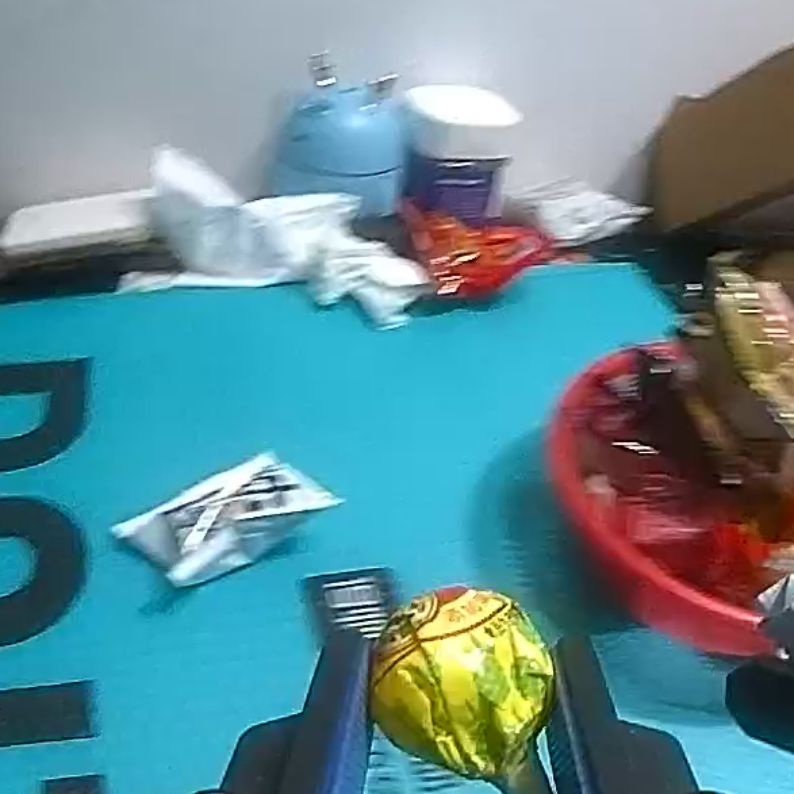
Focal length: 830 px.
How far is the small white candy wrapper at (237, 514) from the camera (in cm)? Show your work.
Physical size ≈ 7.4 cm
Edges: (150, 559), (309, 478)
Size in the image = √((309 − 150)² + (559 − 478)²) = 178 px
Depth = focal length × physical size ÷ size in the image = 830 × 7.4 ÷ 178 = 34.5 cm
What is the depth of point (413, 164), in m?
0.52
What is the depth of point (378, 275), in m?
0.47
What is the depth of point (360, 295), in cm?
47.3
